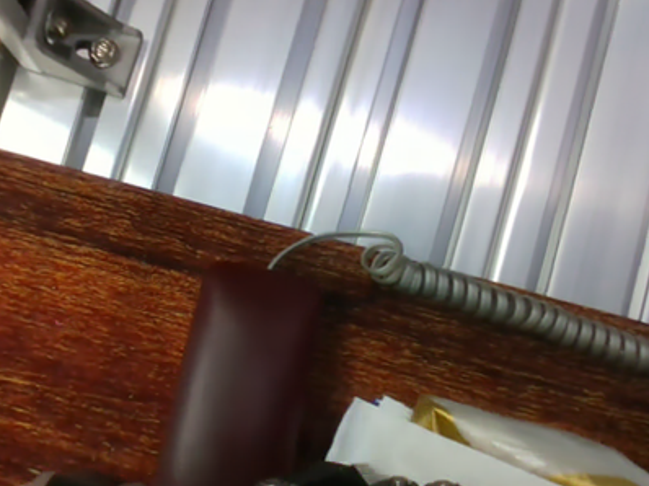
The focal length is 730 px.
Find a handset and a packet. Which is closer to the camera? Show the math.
Handset: pixel (242, 379), depth ≈ 27.1 cm
Packet: pixel (522, 459), depth ≈ 21.4 cm
Depths: 21.4 < 27.1
Closer to the camera: packet
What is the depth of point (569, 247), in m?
0.302
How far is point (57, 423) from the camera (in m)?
0.296
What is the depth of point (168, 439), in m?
0.271
